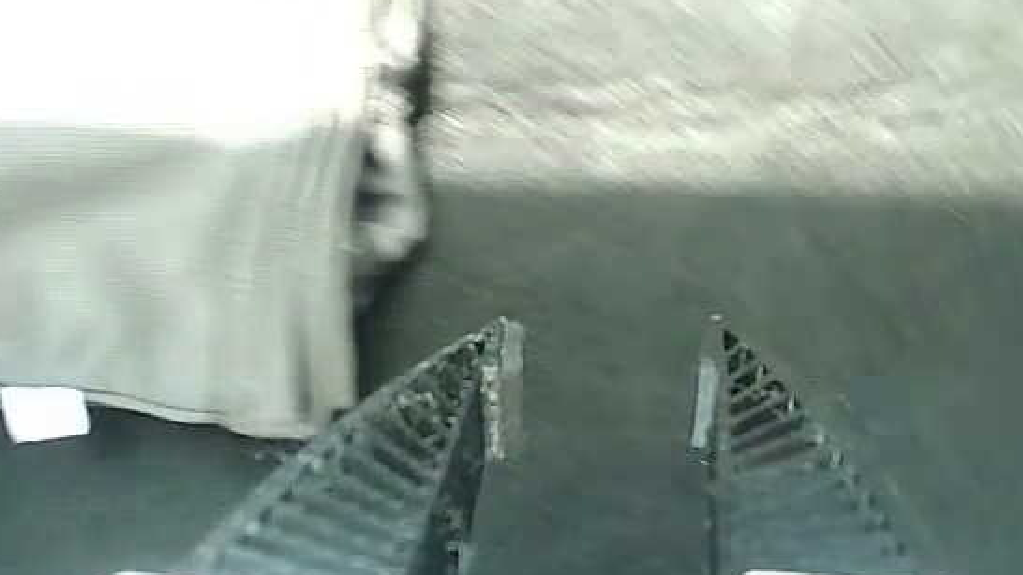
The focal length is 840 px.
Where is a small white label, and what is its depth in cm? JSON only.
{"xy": [38, 414], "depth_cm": 21.8}
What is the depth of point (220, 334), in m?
0.216
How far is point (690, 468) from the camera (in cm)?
22.3
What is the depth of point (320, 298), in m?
0.217
